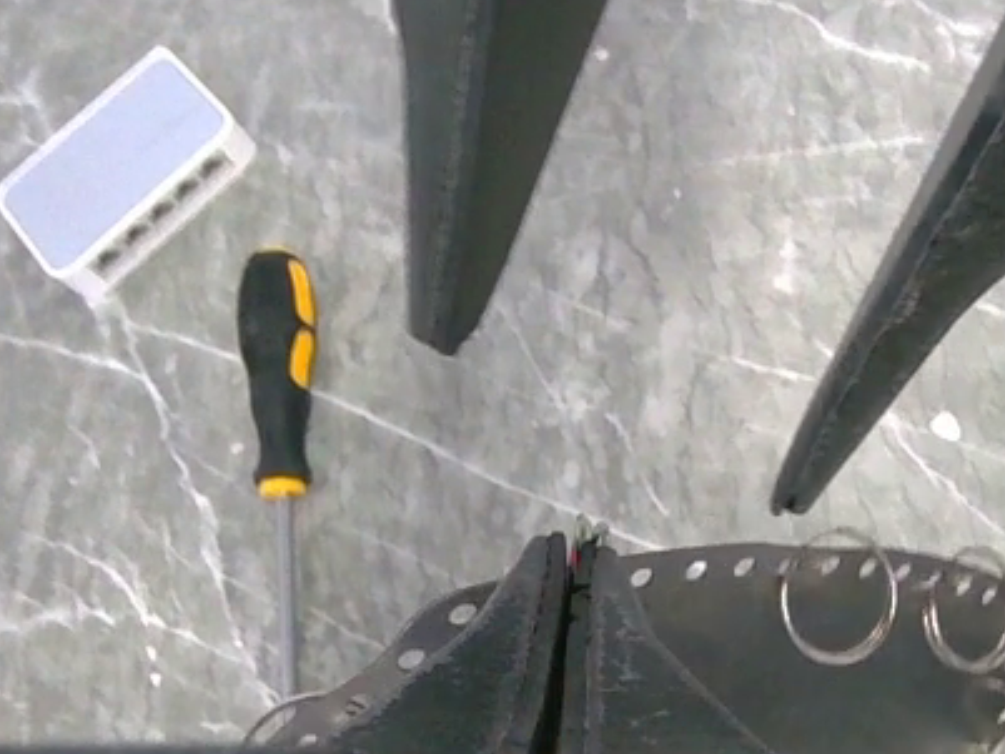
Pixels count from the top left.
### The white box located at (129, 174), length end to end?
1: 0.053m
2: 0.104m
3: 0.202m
2

